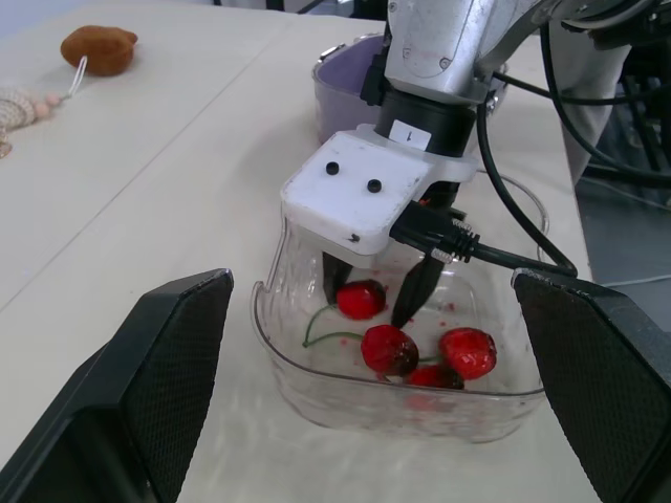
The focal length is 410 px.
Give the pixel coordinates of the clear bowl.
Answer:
(274, 337)

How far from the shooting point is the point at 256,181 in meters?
0.37

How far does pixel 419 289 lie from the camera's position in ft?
0.76

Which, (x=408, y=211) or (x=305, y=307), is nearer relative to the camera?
(x=408, y=211)

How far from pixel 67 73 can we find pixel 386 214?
562 mm

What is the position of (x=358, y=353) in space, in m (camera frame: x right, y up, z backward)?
(0.012, -0.061, -0.243)

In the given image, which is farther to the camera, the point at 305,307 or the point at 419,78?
the point at 305,307

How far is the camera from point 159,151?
40.1 centimetres

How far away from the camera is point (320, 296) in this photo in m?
0.27

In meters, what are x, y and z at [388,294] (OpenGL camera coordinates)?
(0.034, -0.030, -0.273)

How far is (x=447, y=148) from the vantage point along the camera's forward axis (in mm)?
194

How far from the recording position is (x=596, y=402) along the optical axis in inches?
2.72

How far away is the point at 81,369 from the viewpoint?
0.06 m

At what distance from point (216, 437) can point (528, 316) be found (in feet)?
0.59

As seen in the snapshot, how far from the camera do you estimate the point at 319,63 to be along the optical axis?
371 mm

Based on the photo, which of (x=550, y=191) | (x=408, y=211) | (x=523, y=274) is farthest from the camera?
(x=550, y=191)

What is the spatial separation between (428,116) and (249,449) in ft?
0.61

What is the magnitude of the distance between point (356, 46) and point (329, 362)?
0.32 meters
